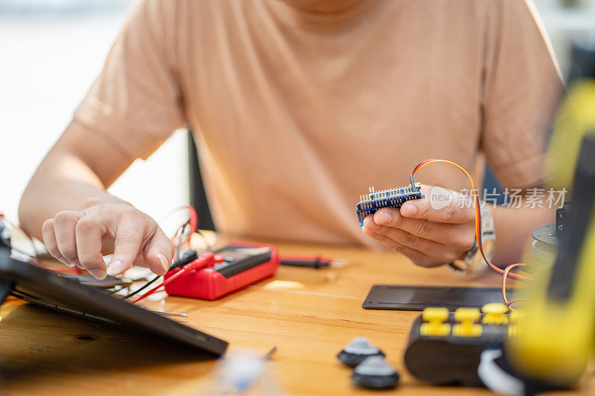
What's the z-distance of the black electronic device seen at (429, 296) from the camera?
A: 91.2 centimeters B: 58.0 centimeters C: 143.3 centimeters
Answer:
A
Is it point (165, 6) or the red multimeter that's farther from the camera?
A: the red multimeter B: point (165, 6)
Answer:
B
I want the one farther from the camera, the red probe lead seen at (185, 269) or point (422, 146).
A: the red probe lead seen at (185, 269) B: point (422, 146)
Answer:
B
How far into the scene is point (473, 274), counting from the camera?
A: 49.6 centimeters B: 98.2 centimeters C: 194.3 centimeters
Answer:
B
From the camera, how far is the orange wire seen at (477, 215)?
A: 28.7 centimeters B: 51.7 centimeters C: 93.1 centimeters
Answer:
C
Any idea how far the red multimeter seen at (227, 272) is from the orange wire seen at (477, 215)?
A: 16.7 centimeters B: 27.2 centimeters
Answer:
B
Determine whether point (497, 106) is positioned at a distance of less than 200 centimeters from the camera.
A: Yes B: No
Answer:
A
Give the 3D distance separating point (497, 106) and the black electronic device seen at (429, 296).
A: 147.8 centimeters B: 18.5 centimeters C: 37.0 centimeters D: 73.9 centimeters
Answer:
C
